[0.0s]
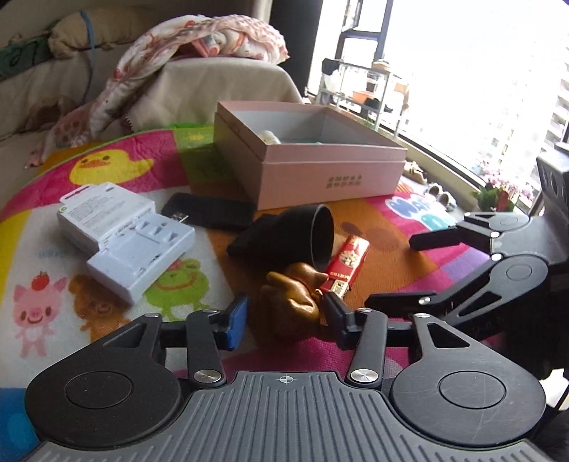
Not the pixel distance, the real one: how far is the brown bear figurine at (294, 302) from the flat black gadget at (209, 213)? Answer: 13.8 cm
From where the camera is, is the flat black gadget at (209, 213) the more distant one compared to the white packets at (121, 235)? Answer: Yes
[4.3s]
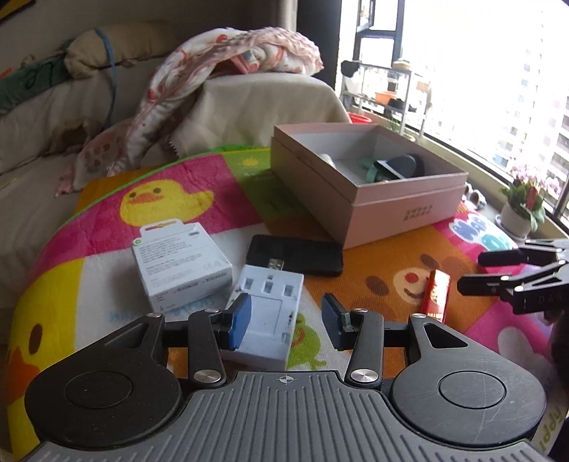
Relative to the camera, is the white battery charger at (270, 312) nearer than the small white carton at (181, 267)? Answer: Yes
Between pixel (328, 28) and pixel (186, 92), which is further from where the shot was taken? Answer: Pixel (328, 28)
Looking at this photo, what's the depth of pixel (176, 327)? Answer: 8.7 cm
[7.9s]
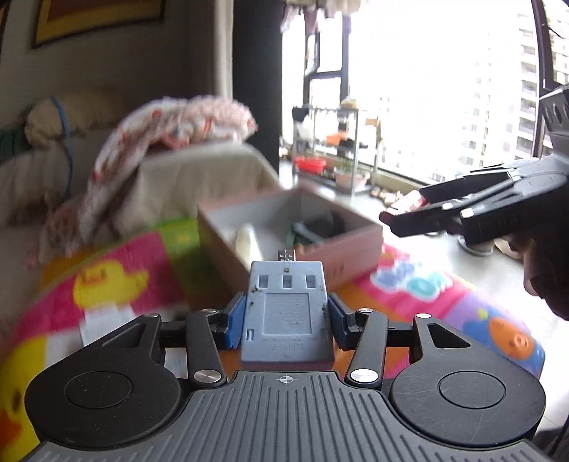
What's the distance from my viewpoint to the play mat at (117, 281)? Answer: 31.7 cm
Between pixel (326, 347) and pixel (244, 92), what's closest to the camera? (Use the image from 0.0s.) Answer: Pixel (326, 347)
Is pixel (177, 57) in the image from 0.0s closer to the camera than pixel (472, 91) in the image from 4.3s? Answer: Yes
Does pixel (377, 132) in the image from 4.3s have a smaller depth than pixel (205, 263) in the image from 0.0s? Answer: No
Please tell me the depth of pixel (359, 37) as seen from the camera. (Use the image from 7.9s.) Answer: 213.2 cm
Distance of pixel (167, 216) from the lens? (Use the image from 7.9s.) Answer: 48.5 cm
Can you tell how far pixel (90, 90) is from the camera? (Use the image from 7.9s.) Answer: 74.9 cm
